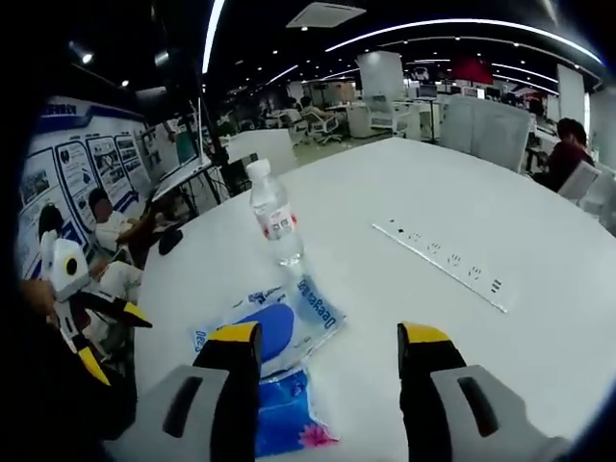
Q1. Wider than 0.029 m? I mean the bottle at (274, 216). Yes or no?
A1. yes

